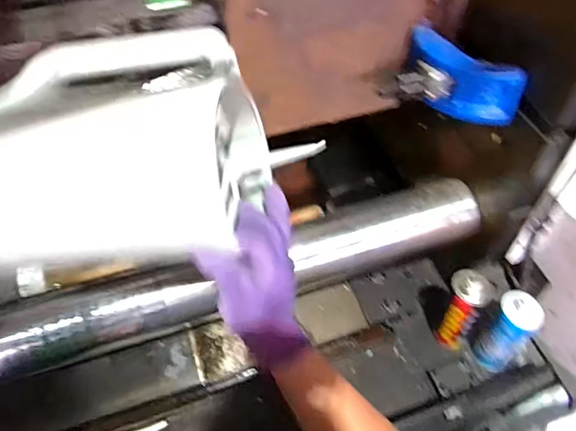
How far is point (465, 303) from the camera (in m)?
0.811
